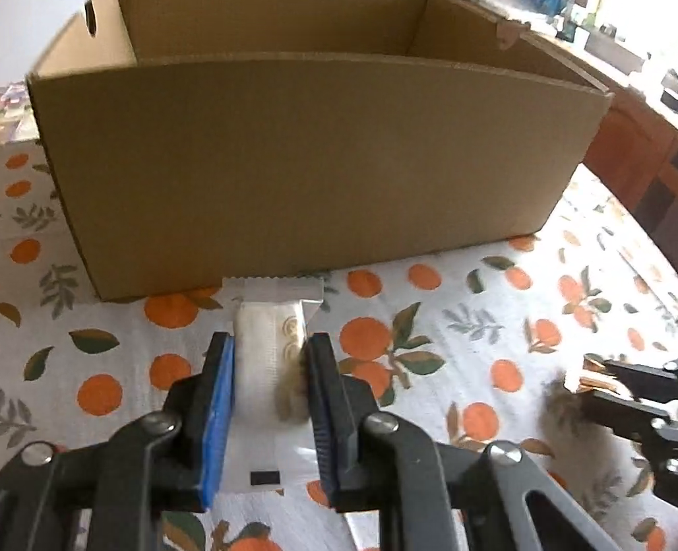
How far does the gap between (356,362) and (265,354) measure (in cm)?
8.2

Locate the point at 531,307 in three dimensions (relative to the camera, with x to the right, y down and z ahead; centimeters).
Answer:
(12.2, 2.1, 23.5)

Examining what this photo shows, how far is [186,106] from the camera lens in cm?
11.8

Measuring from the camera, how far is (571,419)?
7.33 inches

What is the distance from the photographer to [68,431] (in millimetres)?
134

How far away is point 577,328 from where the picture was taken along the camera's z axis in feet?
0.757

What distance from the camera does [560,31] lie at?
1.303 metres

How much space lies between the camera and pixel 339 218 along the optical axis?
0.191 metres

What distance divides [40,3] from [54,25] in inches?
5.32

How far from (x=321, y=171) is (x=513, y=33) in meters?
0.226

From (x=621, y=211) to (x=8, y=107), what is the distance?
1198 millimetres

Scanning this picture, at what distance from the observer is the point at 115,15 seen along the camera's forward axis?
0.725 ft

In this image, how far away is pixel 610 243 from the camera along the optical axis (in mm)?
304

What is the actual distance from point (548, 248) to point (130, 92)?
11.25 inches

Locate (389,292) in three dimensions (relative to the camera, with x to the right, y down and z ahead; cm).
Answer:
(2.8, 1.0, 22.2)

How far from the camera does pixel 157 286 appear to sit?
18.4 cm

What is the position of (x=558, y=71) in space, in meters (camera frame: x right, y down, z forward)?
(0.161, -0.135, 0.228)

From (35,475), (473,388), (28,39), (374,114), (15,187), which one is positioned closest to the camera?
(35,475)

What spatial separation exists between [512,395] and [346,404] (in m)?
0.140

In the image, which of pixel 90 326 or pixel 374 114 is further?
pixel 90 326

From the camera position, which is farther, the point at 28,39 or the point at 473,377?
the point at 28,39

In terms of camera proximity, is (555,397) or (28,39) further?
(28,39)

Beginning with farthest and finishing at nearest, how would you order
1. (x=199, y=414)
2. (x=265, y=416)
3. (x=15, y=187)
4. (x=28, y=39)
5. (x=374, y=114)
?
(x=28, y=39) > (x=15, y=187) > (x=374, y=114) > (x=265, y=416) > (x=199, y=414)
